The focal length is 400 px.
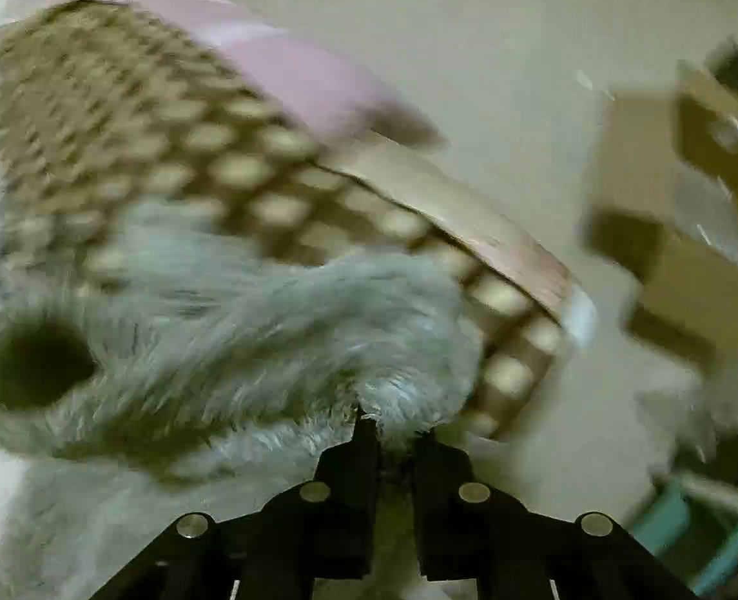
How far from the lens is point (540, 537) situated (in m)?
0.058

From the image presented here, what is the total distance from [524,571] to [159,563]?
6.5 centimetres

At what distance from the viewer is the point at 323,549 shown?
6.4 cm

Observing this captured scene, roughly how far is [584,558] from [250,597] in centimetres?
5.7

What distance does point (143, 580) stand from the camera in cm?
4.9

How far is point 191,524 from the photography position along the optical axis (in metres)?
0.066

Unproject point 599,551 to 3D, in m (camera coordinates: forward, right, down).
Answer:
(0.051, 0.041, 0.045)

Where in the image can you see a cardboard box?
[700, 234]

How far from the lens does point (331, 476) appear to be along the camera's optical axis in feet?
0.276

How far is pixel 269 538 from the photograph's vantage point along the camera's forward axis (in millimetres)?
62

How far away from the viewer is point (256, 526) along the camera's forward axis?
66mm

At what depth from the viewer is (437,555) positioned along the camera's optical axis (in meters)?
0.062

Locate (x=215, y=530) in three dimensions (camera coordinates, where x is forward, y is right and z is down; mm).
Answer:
(66, -32, 46)

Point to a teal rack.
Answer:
[731,557]
